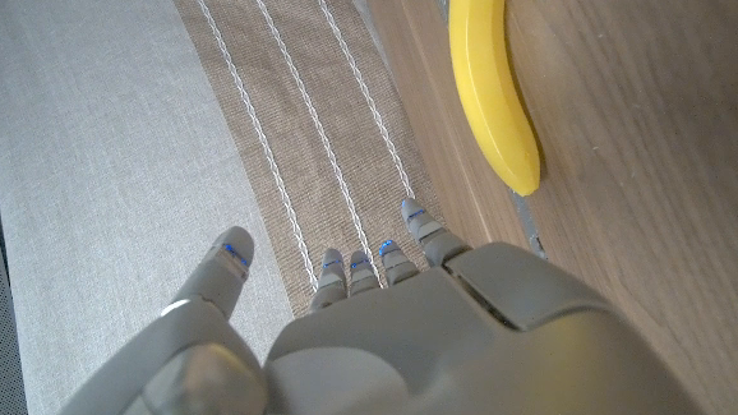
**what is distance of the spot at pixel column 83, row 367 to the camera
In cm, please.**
48cm.

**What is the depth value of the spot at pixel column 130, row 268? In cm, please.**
51cm.

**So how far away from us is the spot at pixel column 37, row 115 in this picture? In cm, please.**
56cm.

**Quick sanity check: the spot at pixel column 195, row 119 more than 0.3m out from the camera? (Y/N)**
Y.

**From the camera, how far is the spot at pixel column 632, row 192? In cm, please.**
15cm.

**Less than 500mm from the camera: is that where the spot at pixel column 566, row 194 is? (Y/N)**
Y.

